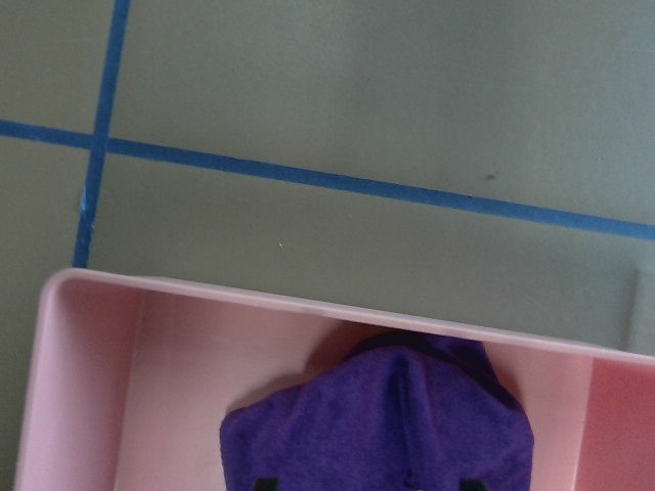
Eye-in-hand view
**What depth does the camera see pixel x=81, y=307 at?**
The depth is 0.226 metres.

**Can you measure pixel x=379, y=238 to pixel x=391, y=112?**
approx 0.085 metres

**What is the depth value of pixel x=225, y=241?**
Somewhere near 0.311 metres.

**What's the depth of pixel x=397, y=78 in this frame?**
0.317 metres from the camera.

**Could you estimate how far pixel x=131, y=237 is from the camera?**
That's 0.308 metres.

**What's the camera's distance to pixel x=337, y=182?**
0.315 metres from the camera.

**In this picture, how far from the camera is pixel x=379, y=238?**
About 0.315 metres.

